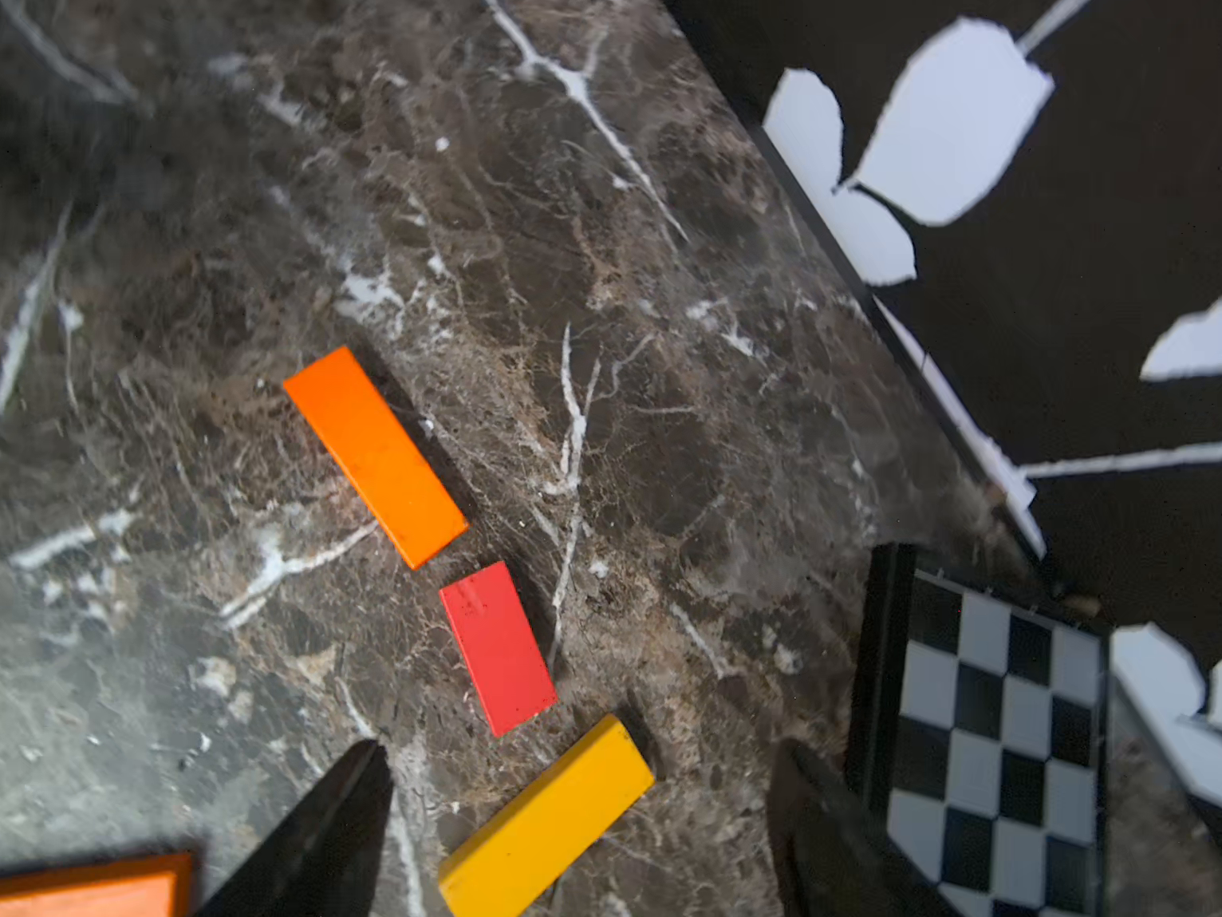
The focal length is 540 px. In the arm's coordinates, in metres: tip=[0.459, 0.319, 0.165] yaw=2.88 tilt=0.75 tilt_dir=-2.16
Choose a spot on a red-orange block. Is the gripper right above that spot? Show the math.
Red-orange block: at (486, 617)
Going straight down, the gripper lands at: (480, 669)
Offset right in the image ≈ 0.002 m
Offset up in the image ≈ 0.019 m
Image right, in the arm's axes = (cos(yaw), sin(yaw)) = (cos(2.88), sin(2.88)) = (-0.966, 0.259)
Image up, in the arm's axes = (-sin(yaw), cos(yaw)) = (-0.259, -0.966)
Move = offset right × image right + offset up × image up = 0.002 × (-0.966, 0.259) + 0.019 × (-0.259, -0.966) = (-0.007, -0.018) m
Target = tip + move = (0.459, 0.319) + (-0.007, -0.018) = (0.452, 0.301) m
Distance to move = √((-0.007)² + (-0.018)²) = 0.019 m
Lined up (within 0.02 m)? 0.019 < 0.02, so yes
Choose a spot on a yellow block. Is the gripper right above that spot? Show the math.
Yellow block: at (529, 843)
Going straight down, the gripper lands at: (480, 669)
Offset right in the image ≈ 0.023 m
Offset up in the image ≈ -0.063 m
Image right, in the arm's axes = (cos(yaw), sin(yaw)) = (cos(2.88), sin(2.88)) = (-0.966, 0.259)
Image up, in the arm's axes = (-sin(yaw), cos(yaw)) = (-0.259, -0.966)
Move = offset right × image right + offset up × image up = 0.023 × (-0.966, 0.259) + (-0.063) × (-0.259, -0.966) = (-0.006, 0.067) m
Target = tip + move = (0.459, 0.319) + (-0.006, 0.067) = (0.453, 0.386) m
Distance to move = √((-0.006)² + 0.067²) = 0.067 m
Lined up (within 0.02 m)? 0.067 ≥ 0.02, so no
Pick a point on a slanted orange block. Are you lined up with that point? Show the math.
Slanted orange block: at (333, 391)
Going straight down, the gripper lands at: (480, 669)
Offset right in the image ≈ -0.066 m
Offset up in the image ≈ 0.103 m
Image right, in the arm's axes = (cos(yaw), sin(yaw)) = (cos(2.88), sin(2.88)) = (-0.966, 0.259)
Image up, in the arm's axes = (-sin(yaw), cos(yaw)) = (-0.259, -0.966)
Move = offset right × image right + offset up × image up = -0.066 × (-0.966, 0.259) + 0.103 × (-0.259, -0.966) = (0.037, -0.117) m
Target = tip + move = (0.459, 0.319) + (0.037, -0.117) = (0.496, 0.202) m
Distance to move = √(0.037² + (-0.117)²) = 0.123 m
Lined up (within 0.02 m)? 0.123 ≥ 0.02, so no
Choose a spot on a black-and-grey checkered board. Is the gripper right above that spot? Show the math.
Black-and-grey checkered board: at (991, 800)
Going straight down, the gripper lands at: (480, 669)
Offset right in the image ≈ 0.252 m
Offset up in the image ≈ -0.062 m
Image right, in the arm's axes = (cos(yaw), sin(yaw)) = (cos(2.88), sin(2.88)) = (-0.966, 0.259)
Image up, in the arm's axes = (-sin(yaw), cos(yaw)) = (-0.259, -0.966)
Move = offset right × image right + offset up × image up = 0.252 × (-0.966, 0.259) + (-0.062) × (-0.259, -0.966) = (-0.227, 0.125) m
Target = tip + move = (0.459, 0.319) + (-0.227, 0.125) = (0.232, 0.444) m
Distance to move = √((-0.227)² + 0.125²) = 0.259 m
Lined up (within 0.02 m)? 0.259 ≥ 0.02, so no
